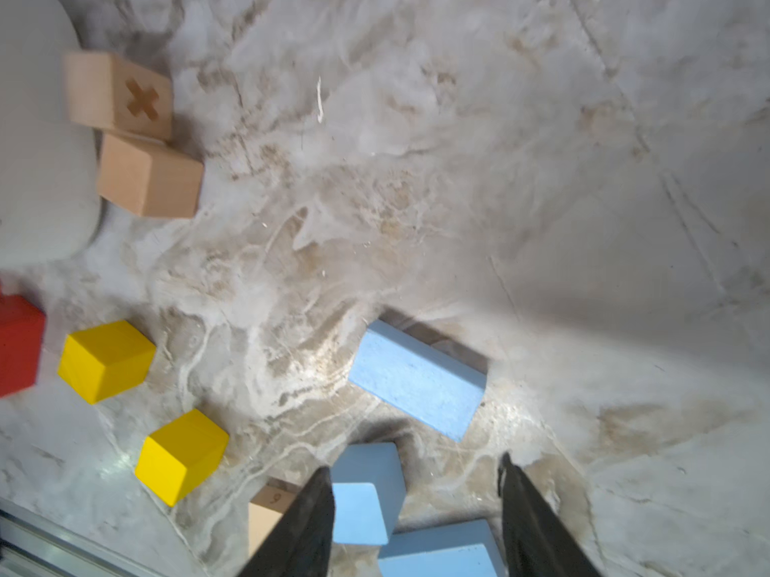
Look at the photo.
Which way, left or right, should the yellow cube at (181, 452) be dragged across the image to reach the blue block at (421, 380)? right
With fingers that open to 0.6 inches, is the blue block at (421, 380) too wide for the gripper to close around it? Yes.
